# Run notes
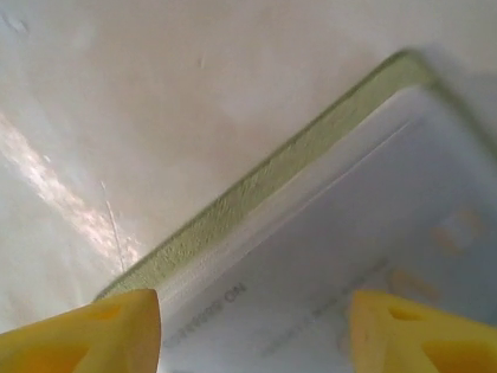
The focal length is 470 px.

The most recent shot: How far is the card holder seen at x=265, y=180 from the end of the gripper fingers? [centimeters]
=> 3.3
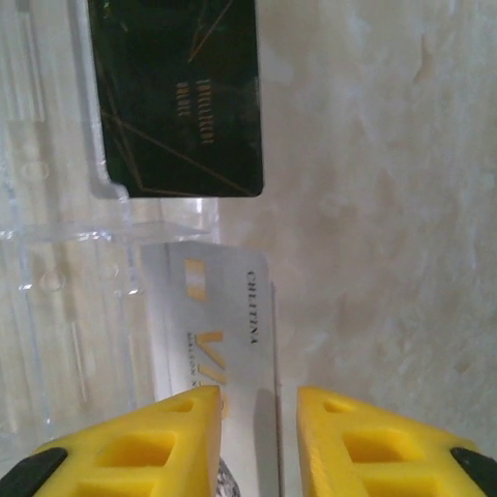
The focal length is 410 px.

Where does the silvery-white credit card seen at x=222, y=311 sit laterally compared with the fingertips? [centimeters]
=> 1.0 left
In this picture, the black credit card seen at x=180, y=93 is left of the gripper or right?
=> left
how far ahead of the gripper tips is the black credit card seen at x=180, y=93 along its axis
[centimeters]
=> 3.5
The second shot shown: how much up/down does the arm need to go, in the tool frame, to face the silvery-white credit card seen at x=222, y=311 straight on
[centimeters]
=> 1.5 up
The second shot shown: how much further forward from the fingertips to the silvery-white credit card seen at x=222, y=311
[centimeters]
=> 1.7
